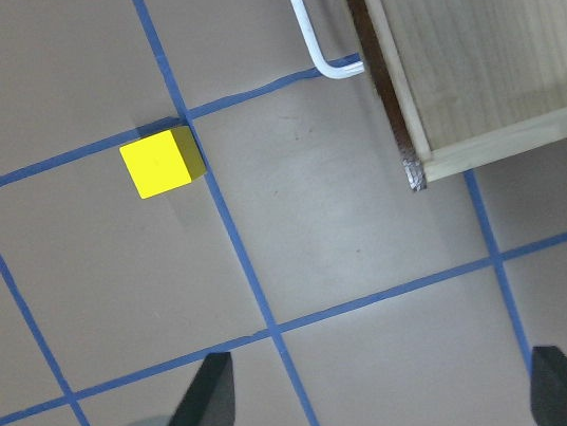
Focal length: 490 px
Aiming the tool tip at the block at [163, 162] without moving forward requires 16.9 centimetres left and 4.7 centimetres up.
From where the picture was taken, the block at [163, 162] is about 42.7 centimetres away.
